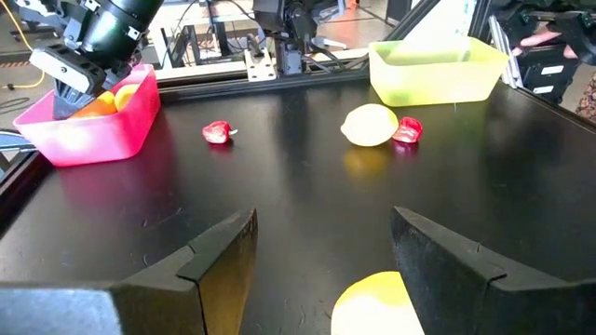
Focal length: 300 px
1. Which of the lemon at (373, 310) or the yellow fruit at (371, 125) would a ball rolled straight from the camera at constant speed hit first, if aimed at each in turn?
The lemon.
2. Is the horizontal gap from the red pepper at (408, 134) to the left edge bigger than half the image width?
Yes.
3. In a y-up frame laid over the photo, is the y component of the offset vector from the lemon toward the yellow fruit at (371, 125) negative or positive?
Positive.
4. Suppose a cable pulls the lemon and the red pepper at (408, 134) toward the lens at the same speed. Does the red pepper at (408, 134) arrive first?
No.
